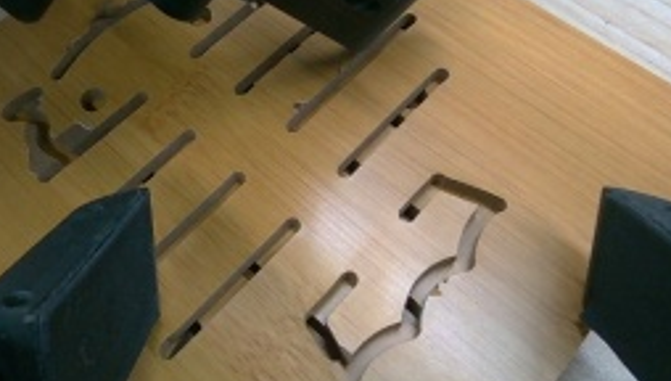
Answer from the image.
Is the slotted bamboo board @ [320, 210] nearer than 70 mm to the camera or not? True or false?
False
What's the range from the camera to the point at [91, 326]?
About 69 mm from the camera.
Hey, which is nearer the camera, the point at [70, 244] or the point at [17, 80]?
The point at [70, 244] is the nearer one.
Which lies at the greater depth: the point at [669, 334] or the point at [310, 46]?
The farther one is the point at [310, 46].
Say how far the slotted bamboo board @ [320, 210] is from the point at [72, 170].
roughly 53 mm
